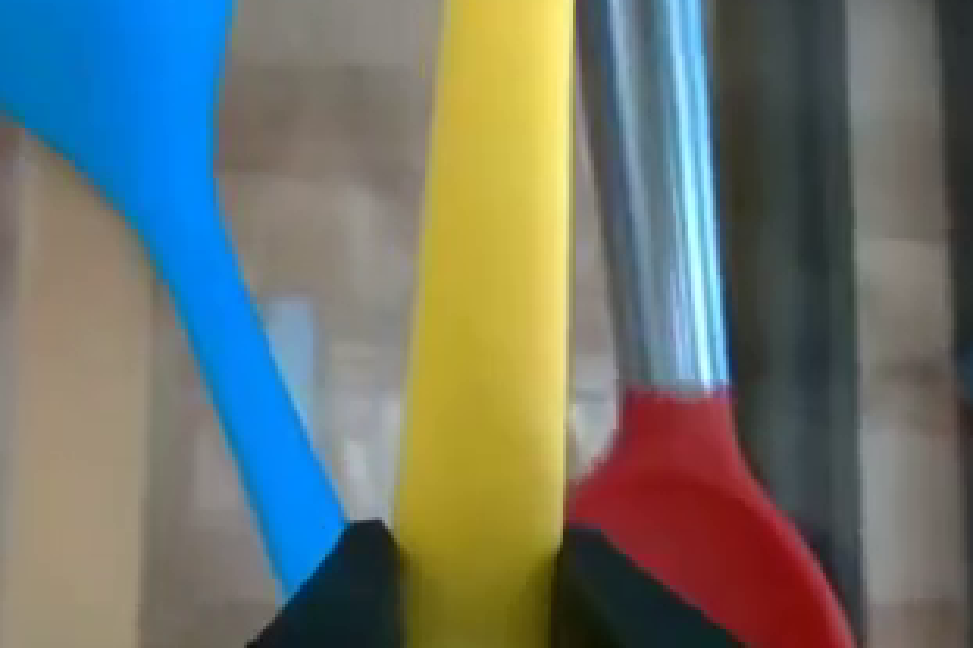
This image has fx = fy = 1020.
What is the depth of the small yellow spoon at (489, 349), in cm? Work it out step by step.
True size ≈ 1.5 cm
Edge pixels: (411, 343), (570, 357)
Size in pixels = √((570 − 411)² + (357 − 343)²) = 160 px
Distance from the camera = focal length × true size / size in pixels = 1020 × 1.5 / 160 = 9.6 cm
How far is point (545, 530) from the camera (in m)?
0.098
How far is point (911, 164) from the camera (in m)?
0.229
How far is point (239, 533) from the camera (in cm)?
20.0
